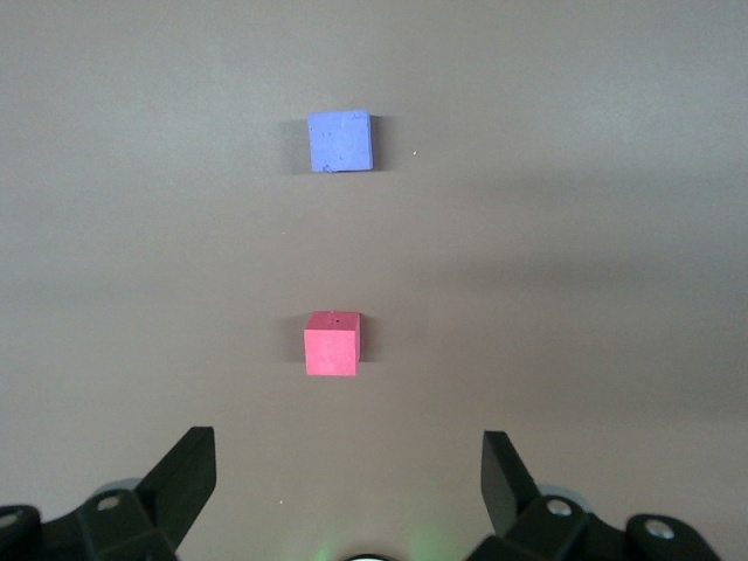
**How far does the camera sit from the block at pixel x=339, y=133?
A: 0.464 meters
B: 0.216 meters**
A

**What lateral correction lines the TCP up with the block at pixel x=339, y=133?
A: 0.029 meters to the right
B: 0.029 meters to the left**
B

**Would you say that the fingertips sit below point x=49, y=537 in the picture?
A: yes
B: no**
B

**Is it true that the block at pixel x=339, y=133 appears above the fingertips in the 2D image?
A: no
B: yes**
B

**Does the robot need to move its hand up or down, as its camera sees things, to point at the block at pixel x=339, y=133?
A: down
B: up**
B

